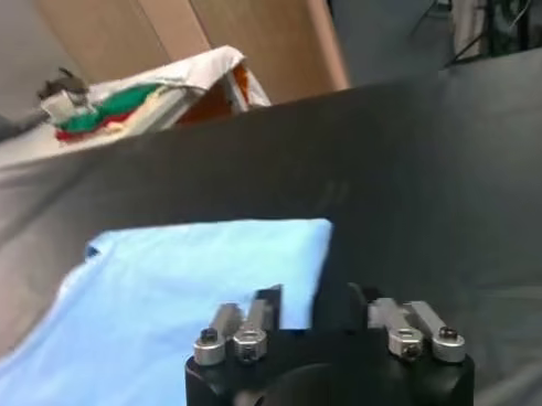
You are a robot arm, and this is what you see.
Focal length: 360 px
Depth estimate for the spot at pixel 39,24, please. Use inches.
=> Approx. 78.8 inches.
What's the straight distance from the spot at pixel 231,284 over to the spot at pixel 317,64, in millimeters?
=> Approx. 1795 millimeters.
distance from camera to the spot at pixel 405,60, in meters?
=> Approx. 2.289 meters.
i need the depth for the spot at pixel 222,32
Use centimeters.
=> Approx. 178.4 centimeters.
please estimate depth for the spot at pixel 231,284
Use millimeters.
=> Approx. 310 millimeters.
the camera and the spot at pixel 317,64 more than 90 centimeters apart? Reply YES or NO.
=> YES.
